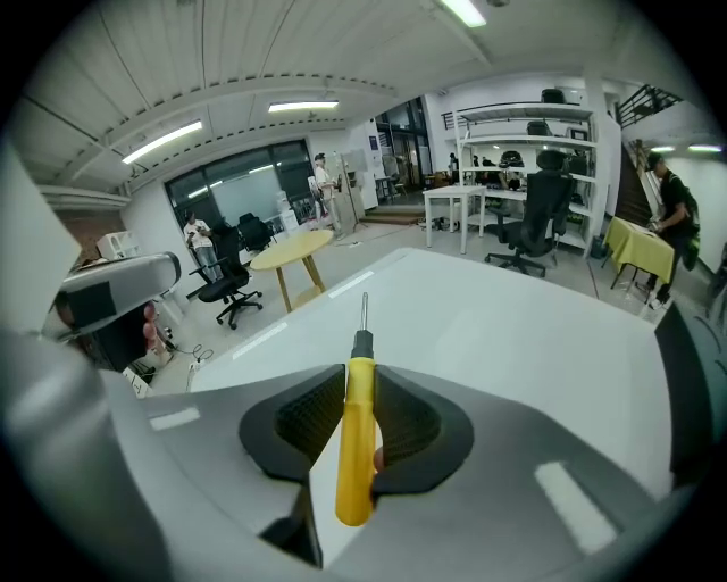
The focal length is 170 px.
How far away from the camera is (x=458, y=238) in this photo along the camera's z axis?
240.5 cm

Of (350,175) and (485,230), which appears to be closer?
(485,230)

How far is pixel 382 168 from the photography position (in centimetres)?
494.2

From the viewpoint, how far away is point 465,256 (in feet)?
6.33

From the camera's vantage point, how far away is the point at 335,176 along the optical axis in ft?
12.41

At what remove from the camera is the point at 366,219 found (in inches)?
172.06

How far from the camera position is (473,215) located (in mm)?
2659

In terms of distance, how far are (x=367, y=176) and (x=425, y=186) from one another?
2.78 metres

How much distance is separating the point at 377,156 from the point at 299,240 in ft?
17.10

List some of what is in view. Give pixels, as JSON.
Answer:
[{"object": "screwdriver", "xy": [359, 382]}]

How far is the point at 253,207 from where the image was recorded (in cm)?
367.1

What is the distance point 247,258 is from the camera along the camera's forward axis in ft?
11.18

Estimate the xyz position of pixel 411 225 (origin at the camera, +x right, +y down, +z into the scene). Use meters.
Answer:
(1.030, -1.211, 3.373)

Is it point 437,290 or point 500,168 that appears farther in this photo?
point 500,168

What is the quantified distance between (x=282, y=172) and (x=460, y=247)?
445.2cm

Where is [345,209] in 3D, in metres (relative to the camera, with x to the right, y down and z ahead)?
(-0.402, -1.864, 4.087)

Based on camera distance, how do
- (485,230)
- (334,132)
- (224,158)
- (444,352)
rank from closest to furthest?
(444,352), (485,230), (224,158), (334,132)

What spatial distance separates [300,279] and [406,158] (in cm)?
565.0
